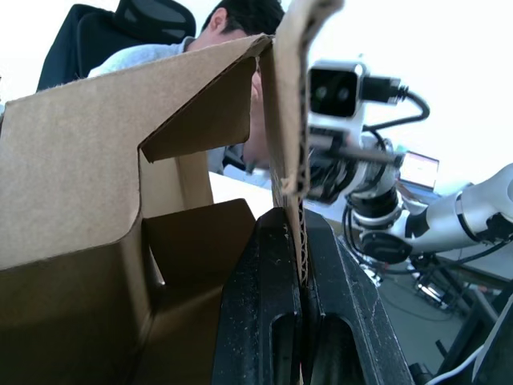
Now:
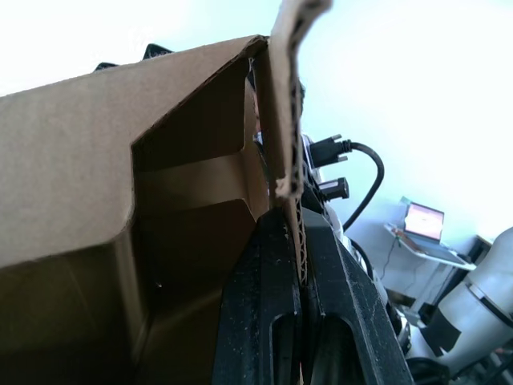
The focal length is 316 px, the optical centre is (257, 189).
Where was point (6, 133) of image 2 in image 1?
moved
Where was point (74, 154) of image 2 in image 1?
moved
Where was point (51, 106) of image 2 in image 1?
moved
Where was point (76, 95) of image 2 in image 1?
moved
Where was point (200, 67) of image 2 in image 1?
moved
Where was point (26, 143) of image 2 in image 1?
moved
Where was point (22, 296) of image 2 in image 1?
on the gripper
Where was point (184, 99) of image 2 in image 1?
on the gripper
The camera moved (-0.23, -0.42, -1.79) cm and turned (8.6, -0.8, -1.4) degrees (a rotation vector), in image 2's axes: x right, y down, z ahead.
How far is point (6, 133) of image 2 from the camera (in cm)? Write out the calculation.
Same point in image 1: it moved, so can't triangulate
Depth by eye: about 6.2 cm
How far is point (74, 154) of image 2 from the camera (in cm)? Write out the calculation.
Same point in image 1: it moved, so can't triangulate
Depth by eye: about 6.1 cm
